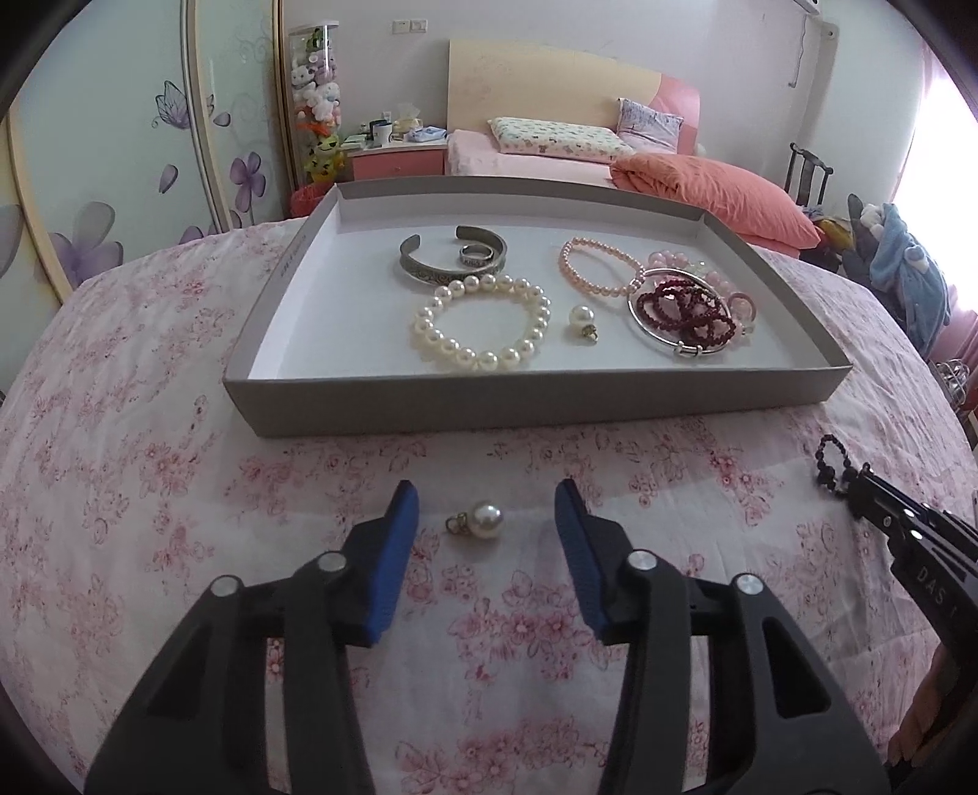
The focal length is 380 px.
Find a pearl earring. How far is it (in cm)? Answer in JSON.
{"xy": [483, 520], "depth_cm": 11.6}
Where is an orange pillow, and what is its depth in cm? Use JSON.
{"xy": [752, 205], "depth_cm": 86.1}
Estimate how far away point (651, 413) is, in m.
0.151
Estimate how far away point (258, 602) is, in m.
0.063
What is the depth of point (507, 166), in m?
1.250
